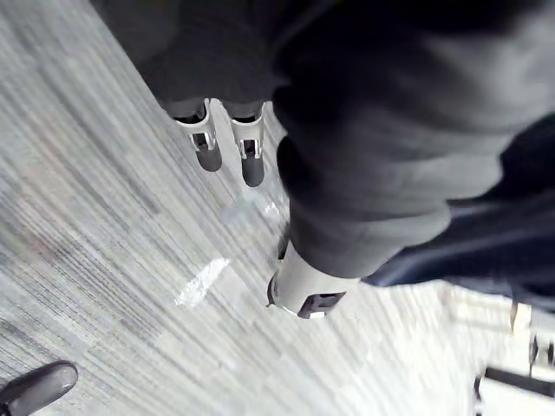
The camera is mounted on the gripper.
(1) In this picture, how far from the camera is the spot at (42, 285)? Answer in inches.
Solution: 18.2 inches
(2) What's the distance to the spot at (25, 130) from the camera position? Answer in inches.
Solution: 17.2 inches
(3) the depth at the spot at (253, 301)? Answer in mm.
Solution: 726 millimeters
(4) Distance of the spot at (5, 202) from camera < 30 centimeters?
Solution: nope
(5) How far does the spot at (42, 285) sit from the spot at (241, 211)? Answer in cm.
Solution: 41.1 centimeters
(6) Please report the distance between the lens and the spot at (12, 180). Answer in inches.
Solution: 17.0 inches
